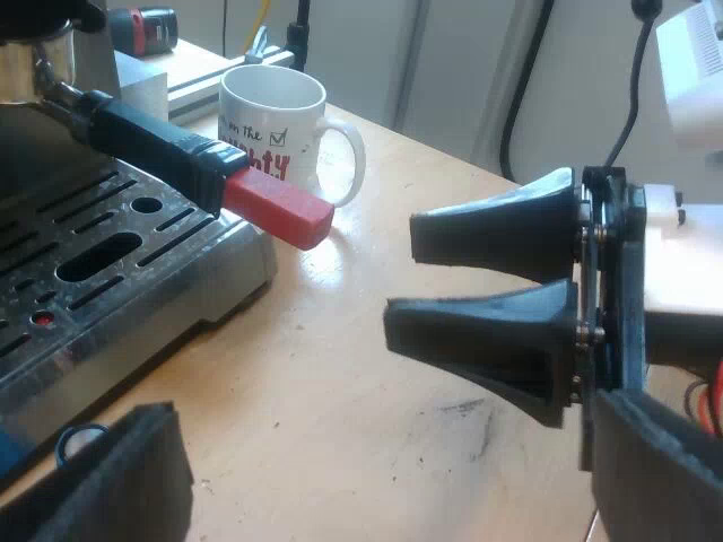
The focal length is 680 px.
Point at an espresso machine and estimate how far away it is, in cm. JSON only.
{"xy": [129, 247], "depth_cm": 41.7}
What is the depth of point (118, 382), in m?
0.367
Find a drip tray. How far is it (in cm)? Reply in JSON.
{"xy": [114, 264], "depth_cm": 39.0}
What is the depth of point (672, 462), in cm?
9.2
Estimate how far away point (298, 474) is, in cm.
37.0
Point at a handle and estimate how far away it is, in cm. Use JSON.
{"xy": [324, 123], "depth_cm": 52.6}
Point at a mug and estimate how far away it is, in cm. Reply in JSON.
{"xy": [275, 123], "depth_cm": 50.4}
